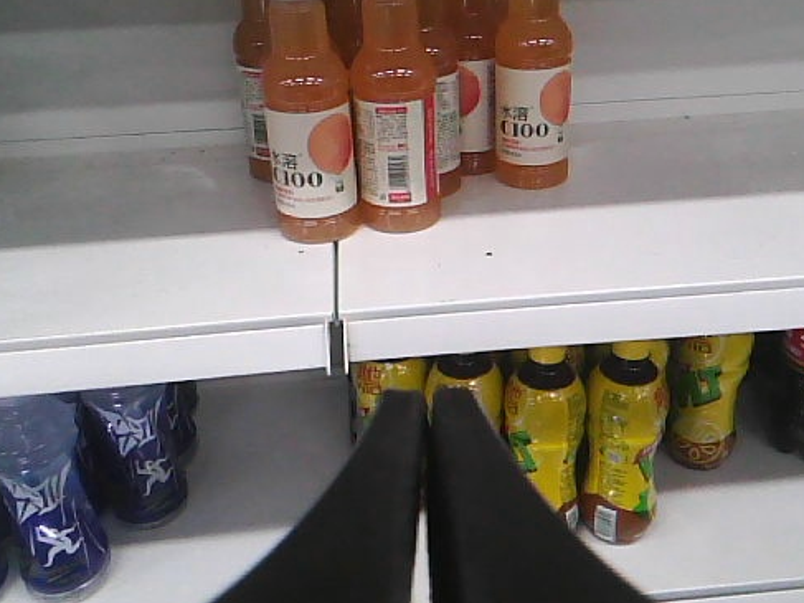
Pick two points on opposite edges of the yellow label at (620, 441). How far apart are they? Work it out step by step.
Real span ~ 5.3 cm
Edge pixels: (590, 438), (656, 445)
Apparent span = sqrt((656 - 590)**2 + (445 - 438)**2) = 66 px
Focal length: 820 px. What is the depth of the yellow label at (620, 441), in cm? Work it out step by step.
Depth = focal length * real span / apparent span = 820 * 5.3 / 66 = 65.8 cm
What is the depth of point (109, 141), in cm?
80.8
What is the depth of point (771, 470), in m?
0.801
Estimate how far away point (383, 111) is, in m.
0.586
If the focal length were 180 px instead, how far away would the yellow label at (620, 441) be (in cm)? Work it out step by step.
Depth = focal length * real span / apparent span = 180 * 5.3 / 66 = 14.5 cm
